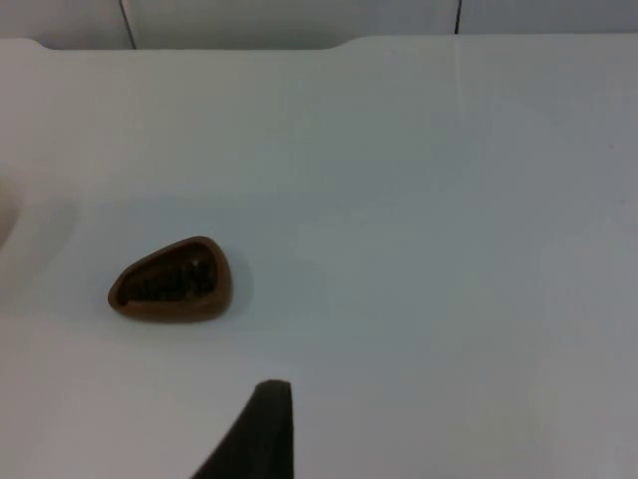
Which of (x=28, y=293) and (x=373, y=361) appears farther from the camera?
(x=28, y=293)

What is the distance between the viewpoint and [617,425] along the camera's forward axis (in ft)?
1.322

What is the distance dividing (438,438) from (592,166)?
1.027ft

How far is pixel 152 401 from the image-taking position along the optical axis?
433 millimetres

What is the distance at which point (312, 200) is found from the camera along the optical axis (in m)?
0.557

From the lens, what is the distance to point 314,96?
660 mm

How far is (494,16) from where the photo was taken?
2.324 ft

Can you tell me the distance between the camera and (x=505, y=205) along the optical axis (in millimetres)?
539

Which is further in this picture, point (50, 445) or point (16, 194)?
point (16, 194)

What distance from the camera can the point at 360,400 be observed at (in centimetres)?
42.4

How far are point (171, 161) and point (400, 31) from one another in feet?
1.065

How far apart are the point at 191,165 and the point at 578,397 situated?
39.7 cm

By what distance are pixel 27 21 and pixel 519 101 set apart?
59.2 centimetres

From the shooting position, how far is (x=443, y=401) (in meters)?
0.421

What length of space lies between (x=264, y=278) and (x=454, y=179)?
203 millimetres

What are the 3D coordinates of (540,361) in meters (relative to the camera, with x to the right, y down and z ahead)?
(0.159, 0.075, 0.437)

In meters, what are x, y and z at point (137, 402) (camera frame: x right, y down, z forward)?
(-0.128, 0.103, 0.433)

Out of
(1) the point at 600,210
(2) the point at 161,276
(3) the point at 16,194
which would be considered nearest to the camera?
(2) the point at 161,276

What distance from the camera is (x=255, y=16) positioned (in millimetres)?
727

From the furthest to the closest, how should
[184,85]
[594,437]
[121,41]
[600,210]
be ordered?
[121,41], [184,85], [600,210], [594,437]

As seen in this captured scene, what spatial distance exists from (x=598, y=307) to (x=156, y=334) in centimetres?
33.8

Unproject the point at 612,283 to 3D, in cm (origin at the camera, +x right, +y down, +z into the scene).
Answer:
(22.9, 2.1, 47.8)

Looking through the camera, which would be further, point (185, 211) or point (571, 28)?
point (571, 28)
